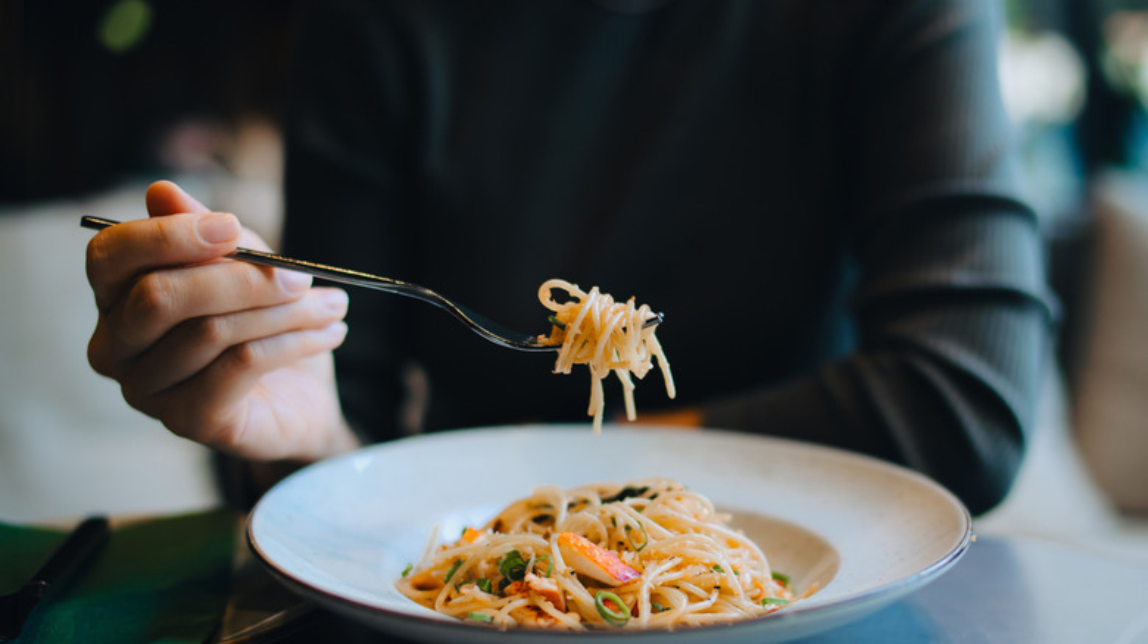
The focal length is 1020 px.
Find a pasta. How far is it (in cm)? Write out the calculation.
Location: (599, 563)
Edge pixels: (408, 566), (782, 575)
Size in pixels = √((782 − 408)² + (575 − 566)²) = 374 px
Real size ≈ 12.6 cm
Depth = focal length × real size ÷ size in pixels = 1020 × 12.6 ÷ 374 = 34.4 cm
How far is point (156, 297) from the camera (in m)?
0.306
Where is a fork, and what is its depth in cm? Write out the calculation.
Location: (389, 285)
Edge pixels: (80, 219), (654, 325)
Size in pixels = √((654 − 80)² + (325 − 219)²) = 584 px
Real size ≈ 20.3 cm
Depth = focal length × real size ÷ size in pixels = 1020 × 20.3 ÷ 584 = 35.5 cm
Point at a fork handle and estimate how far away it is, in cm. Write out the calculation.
Location: (300, 268)
Edge pixels: (80, 218), (439, 300)
Size in pixels = √((439 − 80)² + (300 − 218)²) = 368 px
Real size ≈ 11.3 cm
Depth = focal length × real size ÷ size in pixels = 1020 × 11.3 ÷ 368 = 31.3 cm
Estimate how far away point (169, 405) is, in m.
0.345
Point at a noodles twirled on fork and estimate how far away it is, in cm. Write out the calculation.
Location: (604, 341)
Edge pixels: (548, 280), (671, 397)
Size in pixels = √((671 − 548)² + (397 − 280)²) = 170 px
Real size ≈ 6.3 cm
Depth = focal length × real size ÷ size in pixels = 1020 × 6.3 ÷ 170 = 37.8 cm
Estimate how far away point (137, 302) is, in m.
0.307
